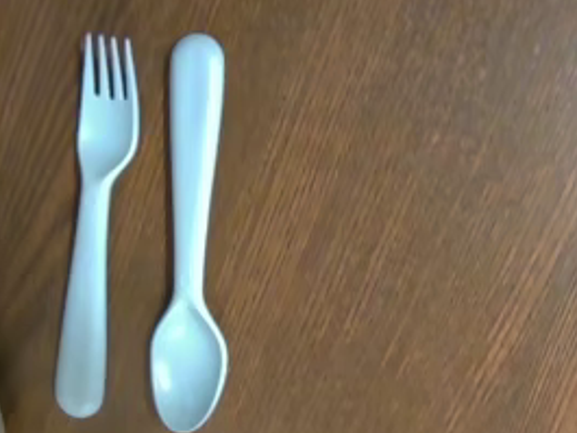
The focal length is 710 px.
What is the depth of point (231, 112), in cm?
28.5
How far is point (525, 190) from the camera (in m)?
0.275
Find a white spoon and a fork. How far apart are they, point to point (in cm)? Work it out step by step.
White spoon: at (188, 344), depth ≈ 29.5 cm
Fork: at (107, 138), depth ≈ 28.8 cm
Offset across the image ≈ 9.1 cm
Depth offset = 29.5 - 28.8 = 0.7 cm
Total distance = √(offset across the image² + depth offset²) = √(9.1² + 0.7²) = 9.1 cm
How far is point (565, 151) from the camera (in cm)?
27.1
